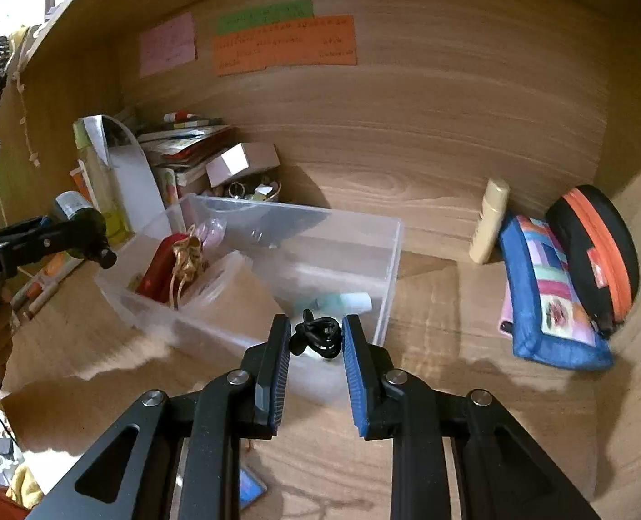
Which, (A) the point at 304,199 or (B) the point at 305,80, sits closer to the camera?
(B) the point at 305,80

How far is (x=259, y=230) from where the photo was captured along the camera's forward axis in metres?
0.31

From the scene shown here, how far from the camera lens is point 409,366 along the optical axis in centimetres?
21.4

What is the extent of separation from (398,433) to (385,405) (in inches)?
0.43

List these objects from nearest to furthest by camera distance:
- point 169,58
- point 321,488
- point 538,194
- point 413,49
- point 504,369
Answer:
point 321,488 → point 504,369 → point 413,49 → point 538,194 → point 169,58

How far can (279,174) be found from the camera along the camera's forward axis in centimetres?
38.8

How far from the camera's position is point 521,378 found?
0.611 feet

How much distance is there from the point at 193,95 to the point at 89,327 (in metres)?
0.36

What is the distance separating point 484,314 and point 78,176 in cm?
63.6

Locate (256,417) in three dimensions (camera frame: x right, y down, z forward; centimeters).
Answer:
(-1.6, 4.1, 6.3)

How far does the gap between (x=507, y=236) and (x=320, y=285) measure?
212 millimetres

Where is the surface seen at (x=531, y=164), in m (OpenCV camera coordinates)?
(0.246, -0.109, 0.246)

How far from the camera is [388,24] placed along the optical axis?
0.710 ft

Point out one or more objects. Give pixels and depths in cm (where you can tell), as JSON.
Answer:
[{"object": "blue patchwork pouch", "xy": [550, 289], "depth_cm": 17.9}, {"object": "bottle", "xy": [93, 221], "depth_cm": 14.4}, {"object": "cream tube", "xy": [491, 221], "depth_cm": 26.2}, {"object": "red pouch", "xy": [159, 267], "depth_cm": 21.1}, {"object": "container", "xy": [382, 271]}, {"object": "small black coiled cord", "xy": [318, 335]}]

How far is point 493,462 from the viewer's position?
41 mm

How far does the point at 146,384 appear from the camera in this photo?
0.20 meters

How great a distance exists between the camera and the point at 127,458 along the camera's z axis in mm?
43

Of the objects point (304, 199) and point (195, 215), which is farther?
point (304, 199)
